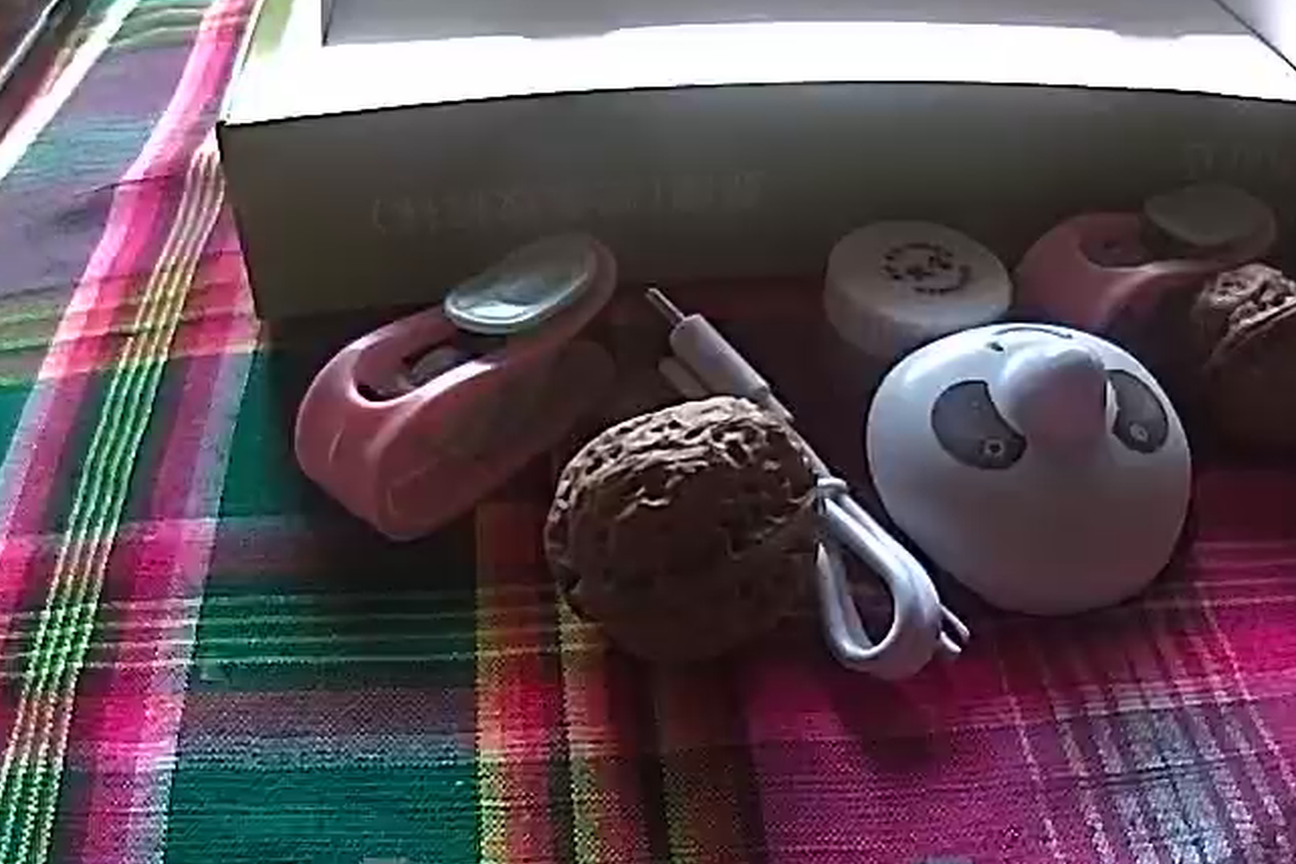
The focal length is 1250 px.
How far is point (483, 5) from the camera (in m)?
0.270
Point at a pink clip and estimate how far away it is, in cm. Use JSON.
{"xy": [426, 414], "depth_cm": 15.0}
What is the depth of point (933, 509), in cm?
15.0
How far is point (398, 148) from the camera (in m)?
0.169
